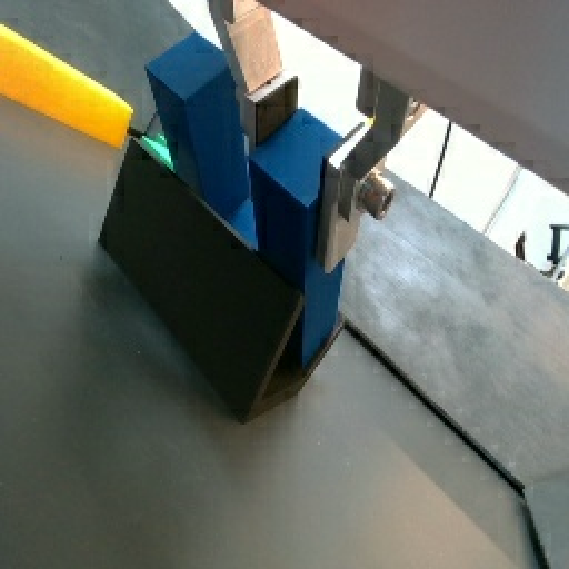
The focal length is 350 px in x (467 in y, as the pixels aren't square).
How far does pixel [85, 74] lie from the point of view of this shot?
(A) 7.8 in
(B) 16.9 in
B
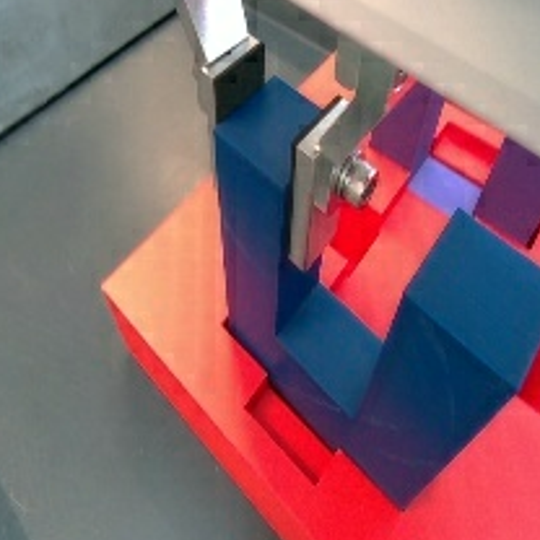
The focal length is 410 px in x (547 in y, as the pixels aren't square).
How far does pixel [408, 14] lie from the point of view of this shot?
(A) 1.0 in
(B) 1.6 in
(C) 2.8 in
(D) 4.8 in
C
